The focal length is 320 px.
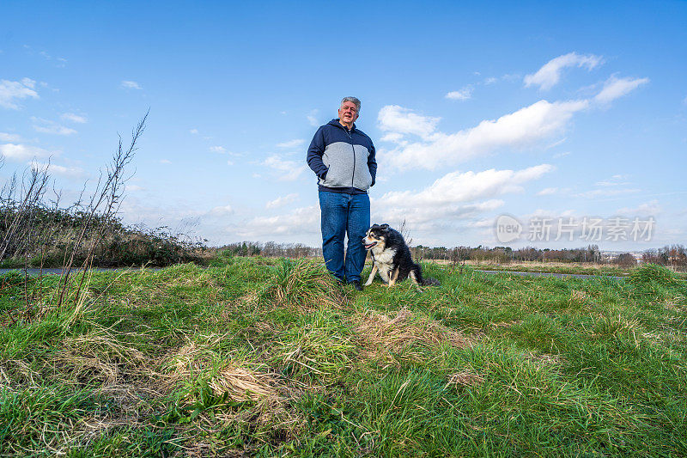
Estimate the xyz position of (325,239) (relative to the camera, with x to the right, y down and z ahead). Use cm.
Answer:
(-29, 16, 497)

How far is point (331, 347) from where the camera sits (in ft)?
8.27

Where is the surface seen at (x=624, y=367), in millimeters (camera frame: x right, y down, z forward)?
(2421, 1190, 2762)

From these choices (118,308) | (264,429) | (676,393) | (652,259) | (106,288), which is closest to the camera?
(264,429)

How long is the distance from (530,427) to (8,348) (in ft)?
11.7

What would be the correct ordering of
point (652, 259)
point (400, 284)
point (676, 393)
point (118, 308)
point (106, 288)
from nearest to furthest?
1. point (676, 393)
2. point (118, 308)
3. point (106, 288)
4. point (400, 284)
5. point (652, 259)

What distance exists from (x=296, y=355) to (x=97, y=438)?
1.21 metres

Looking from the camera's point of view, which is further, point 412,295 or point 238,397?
point 412,295

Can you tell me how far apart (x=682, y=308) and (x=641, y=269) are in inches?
109

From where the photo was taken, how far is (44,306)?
9.62 feet

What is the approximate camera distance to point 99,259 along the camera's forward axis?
9.13 metres

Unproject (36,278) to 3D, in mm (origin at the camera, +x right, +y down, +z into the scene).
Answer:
(-4306, 699, 4500)

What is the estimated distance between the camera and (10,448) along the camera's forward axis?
60.9 inches

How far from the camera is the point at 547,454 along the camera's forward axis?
169cm

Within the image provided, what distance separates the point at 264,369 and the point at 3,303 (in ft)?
11.3

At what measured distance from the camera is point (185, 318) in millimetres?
3354

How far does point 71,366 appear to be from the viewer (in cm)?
236

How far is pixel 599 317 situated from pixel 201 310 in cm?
472

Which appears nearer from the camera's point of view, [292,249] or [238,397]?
[238,397]

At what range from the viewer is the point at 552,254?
78.6 ft

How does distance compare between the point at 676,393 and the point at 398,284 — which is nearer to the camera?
the point at 676,393

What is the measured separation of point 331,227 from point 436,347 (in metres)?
2.61

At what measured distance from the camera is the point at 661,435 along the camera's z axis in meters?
1.93
